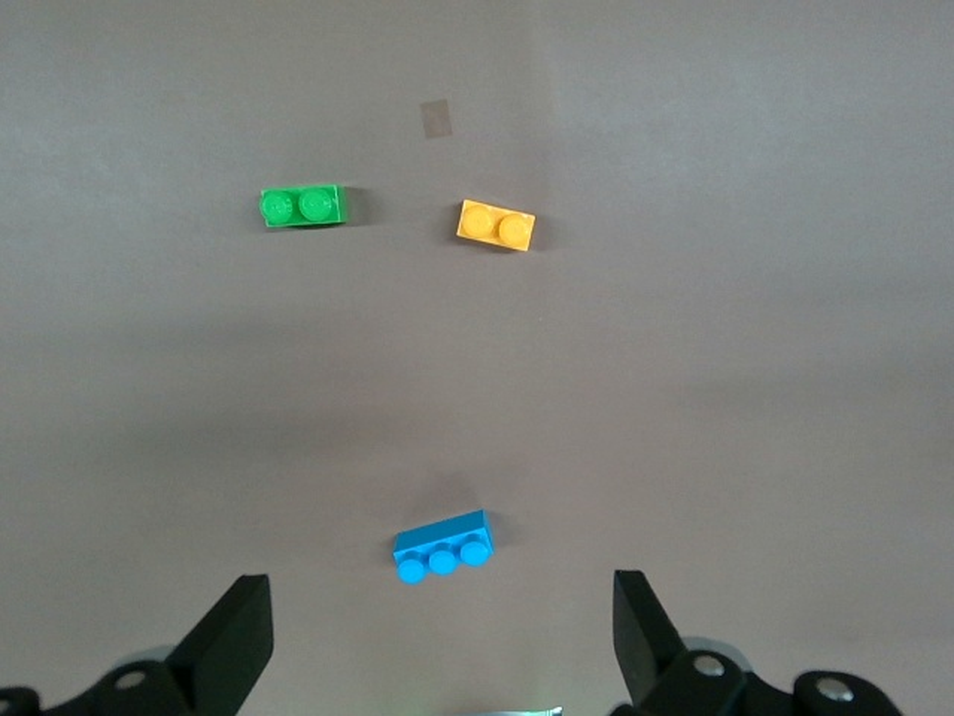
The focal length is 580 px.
Operator: Does a rightward nudge carry the green brick seen at (286, 205) toward the centre or away from the centre of the image?
Robot: toward the centre
Operator: If the image were flipped only top to bottom, which side of the yellow block seen at (492, 224) would the green brick seen at (286, 205) be on, right or left?
Robot: left
